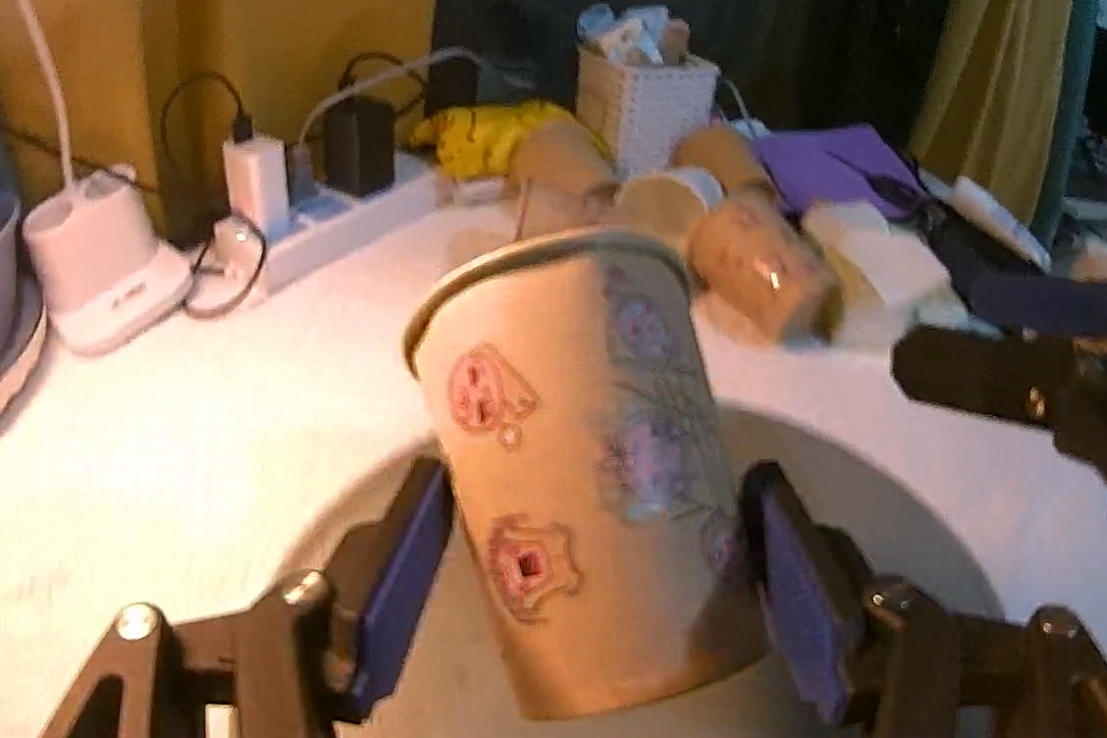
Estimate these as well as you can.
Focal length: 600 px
**Question:** How wide should I open the fingers to get around the brown paper cup @ (555,355)?
Options: 2.5 centimetres | 1.3 centimetres | 5.0 centimetres | 0.7 centimetres
**Answer:** 5.0 centimetres

**Question:** I'd like to know the distance between the brown paper cup @ (555,355) and the bright desk lamp @ (103,267).
Options: 12.6 centimetres | 21.3 centimetres | 60.9 centimetres | 36.0 centimetres
**Answer:** 36.0 centimetres

**Question:** nearer the camera? the brown paper cup @ (555,355) or the bright desk lamp @ (103,267)
Options: the brown paper cup | the bright desk lamp
**Answer:** the brown paper cup

